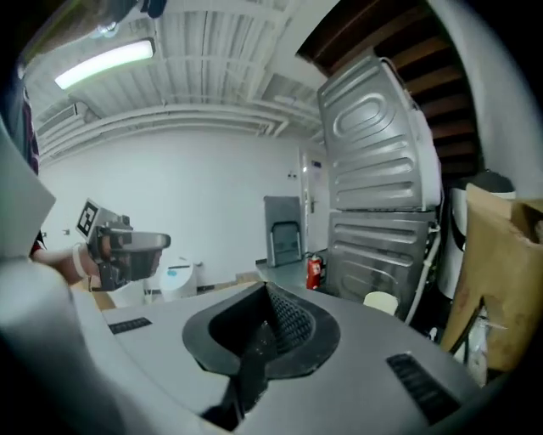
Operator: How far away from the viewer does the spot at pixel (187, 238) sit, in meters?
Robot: Roughly 1.583m from the viewpoint.
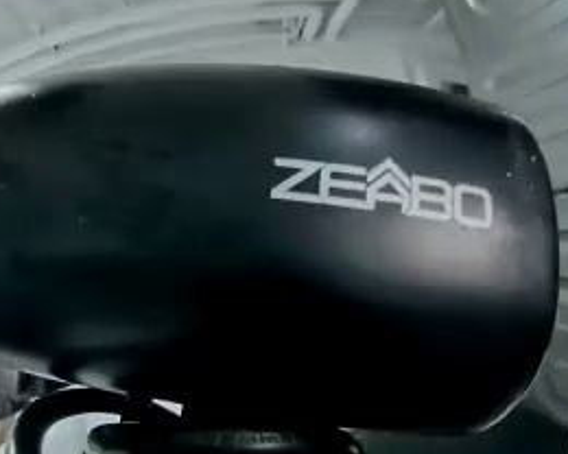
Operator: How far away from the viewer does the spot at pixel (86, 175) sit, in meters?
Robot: Roughly 0.068m from the viewpoint.
